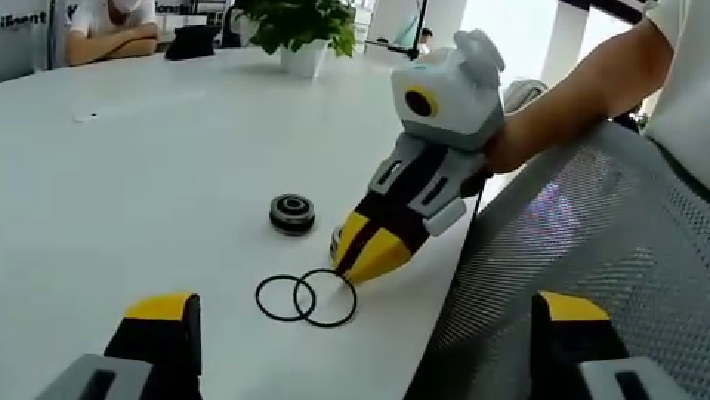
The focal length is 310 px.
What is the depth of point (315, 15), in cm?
82.1
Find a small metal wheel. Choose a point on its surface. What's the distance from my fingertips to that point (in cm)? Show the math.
Where the fingertips would meet: at (386, 301), depth ≈ 11.6 cm
Small metal wheel: at (292, 215), depth ≈ 26.7 cm
Ahead = object depth - fingertip depth = 26.7 - 11.6 = 15.1 cm
Right of the fingertips ≈ -8.0 cm
Down from the fingertips ≈ -0.5 cm
Total distance = sqrt(ahead^2 + right^2 + down^2) = sqrt(15.1^2 + (-8.0)^2 + (-0.5)^2) = 17.1 cm
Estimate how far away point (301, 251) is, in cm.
25.4
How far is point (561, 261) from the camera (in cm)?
19.0
